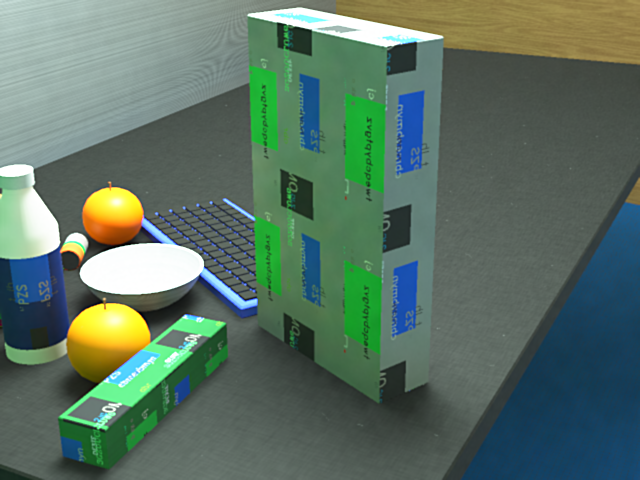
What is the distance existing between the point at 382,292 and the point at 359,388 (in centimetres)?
10.7

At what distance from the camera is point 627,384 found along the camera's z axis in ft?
6.814

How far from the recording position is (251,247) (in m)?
1.090

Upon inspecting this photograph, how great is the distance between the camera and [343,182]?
2.545 feet

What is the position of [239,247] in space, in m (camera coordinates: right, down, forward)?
(-0.093, 0.009, 1.092)

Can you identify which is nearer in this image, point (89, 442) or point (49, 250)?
point (89, 442)

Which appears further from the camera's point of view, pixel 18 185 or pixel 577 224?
pixel 577 224

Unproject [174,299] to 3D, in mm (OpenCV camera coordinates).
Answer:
(-149, 61, 965)

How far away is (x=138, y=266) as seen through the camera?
3.414ft

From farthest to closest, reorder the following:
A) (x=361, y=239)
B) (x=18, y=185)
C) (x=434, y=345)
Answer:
(x=434, y=345), (x=18, y=185), (x=361, y=239)

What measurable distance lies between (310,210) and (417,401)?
190 millimetres

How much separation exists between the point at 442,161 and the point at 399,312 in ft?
2.256

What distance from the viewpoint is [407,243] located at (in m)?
0.771

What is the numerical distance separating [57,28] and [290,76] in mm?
830

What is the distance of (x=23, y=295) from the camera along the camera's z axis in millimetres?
850

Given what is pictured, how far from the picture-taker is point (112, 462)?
0.729 metres

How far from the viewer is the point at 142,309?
3.148 ft

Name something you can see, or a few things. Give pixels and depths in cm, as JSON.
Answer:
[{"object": "bottle", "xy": [30, 273], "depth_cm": 84.4}]
